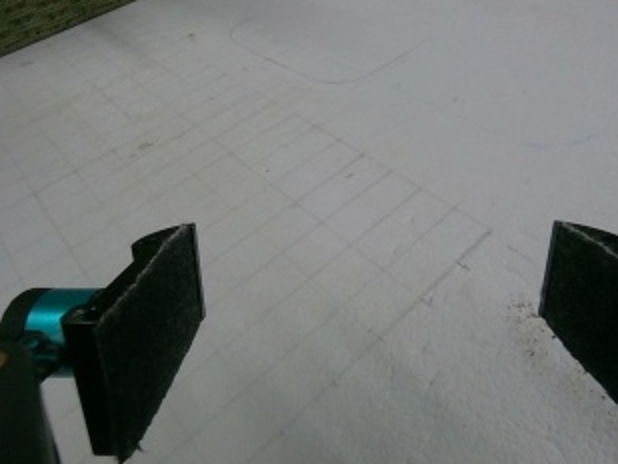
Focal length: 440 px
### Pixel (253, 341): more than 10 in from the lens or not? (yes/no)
No.

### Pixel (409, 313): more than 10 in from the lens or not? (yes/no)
No.

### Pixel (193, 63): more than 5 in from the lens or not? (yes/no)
Yes.

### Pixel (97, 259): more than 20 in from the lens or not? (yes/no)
No.

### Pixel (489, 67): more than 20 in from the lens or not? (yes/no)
No.

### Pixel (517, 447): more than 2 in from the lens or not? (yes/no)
Yes.

